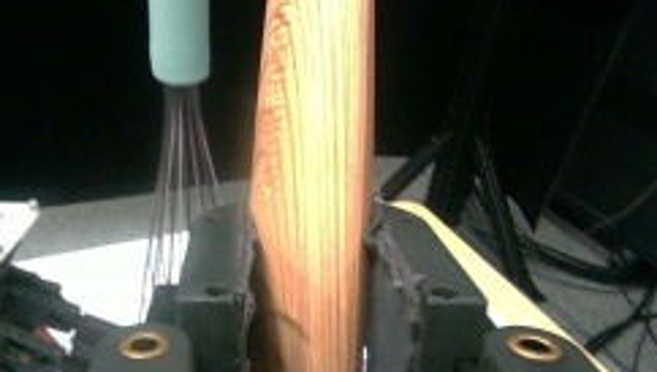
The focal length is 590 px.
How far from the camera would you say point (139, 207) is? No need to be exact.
Roughly 156 centimeters
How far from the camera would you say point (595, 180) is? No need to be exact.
Roughly 169 centimeters
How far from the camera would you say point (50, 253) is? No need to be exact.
Roughly 137 centimeters
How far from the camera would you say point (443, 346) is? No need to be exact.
Roughly 8 centimeters
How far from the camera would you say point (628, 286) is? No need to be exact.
Roughly 167 centimeters
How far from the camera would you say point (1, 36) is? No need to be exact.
Roughly 111 centimeters
